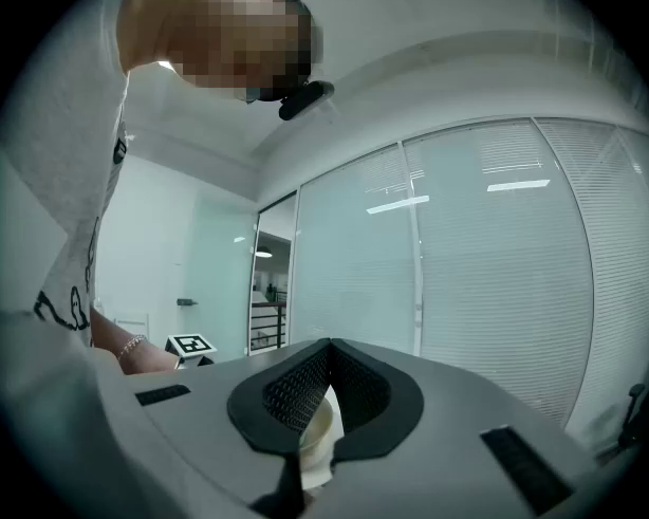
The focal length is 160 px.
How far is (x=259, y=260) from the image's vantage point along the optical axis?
2669mm

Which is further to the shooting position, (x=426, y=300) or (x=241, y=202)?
(x=241, y=202)

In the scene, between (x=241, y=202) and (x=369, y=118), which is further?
(x=241, y=202)

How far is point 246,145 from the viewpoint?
2080 millimetres

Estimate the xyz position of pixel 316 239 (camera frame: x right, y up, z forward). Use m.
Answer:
(-0.069, 0.173, 1.363)

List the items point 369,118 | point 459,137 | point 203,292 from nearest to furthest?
point 459,137 → point 369,118 → point 203,292

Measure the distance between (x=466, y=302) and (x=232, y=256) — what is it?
2244 millimetres

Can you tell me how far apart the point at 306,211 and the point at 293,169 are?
72.7 centimetres

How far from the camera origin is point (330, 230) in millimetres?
1289

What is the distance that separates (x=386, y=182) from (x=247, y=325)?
2176 mm

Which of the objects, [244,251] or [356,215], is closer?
[356,215]

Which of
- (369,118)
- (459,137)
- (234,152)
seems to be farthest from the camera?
(234,152)

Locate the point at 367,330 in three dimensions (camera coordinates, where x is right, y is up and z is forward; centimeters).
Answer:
(27.5, -46.1, 96.6)

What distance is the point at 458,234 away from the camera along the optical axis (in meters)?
0.724

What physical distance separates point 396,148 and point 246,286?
2184 millimetres

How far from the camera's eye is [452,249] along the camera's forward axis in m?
0.734

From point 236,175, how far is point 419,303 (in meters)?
2.552

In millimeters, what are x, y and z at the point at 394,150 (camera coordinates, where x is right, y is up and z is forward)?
(543, 852, 1037)

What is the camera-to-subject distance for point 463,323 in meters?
0.632

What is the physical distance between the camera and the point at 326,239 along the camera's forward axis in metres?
1.300

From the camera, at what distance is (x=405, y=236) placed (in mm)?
920

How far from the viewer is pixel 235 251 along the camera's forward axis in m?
1.872

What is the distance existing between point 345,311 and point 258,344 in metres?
2.078
